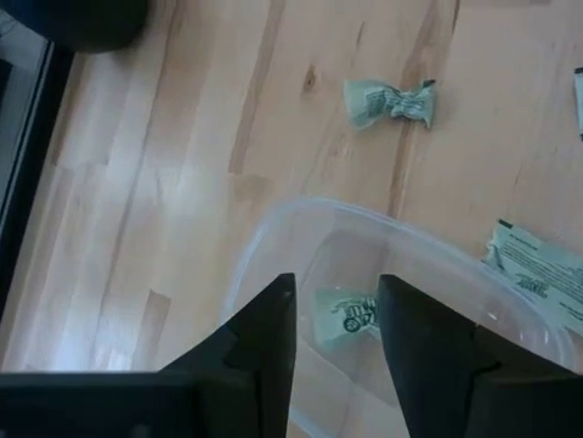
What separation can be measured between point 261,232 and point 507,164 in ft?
0.471

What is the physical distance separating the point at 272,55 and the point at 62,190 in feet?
0.770

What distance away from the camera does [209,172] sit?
0.926 feet

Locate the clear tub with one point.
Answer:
[276,245]

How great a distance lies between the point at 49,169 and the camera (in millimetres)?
381

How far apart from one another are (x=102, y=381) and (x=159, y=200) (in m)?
0.282

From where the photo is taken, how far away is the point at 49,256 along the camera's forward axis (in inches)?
14.14

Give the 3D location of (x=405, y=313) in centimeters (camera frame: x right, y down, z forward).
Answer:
(2.4, 2.0, 8.2)

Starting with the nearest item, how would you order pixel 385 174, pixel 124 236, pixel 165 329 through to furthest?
1. pixel 385 174
2. pixel 165 329
3. pixel 124 236

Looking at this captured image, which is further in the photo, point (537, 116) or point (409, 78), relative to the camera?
point (409, 78)

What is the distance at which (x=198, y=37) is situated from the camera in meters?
0.311

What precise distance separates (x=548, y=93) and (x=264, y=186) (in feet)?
0.538

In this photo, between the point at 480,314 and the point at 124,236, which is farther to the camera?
the point at 124,236

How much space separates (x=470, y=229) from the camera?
193 mm

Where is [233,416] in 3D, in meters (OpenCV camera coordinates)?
(-0.007, 0.023, 0.046)

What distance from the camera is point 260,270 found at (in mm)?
248

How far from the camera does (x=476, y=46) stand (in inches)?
8.11

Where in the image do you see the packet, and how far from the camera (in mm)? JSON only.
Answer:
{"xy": [566, 279], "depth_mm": 168}

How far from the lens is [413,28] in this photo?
225 millimetres
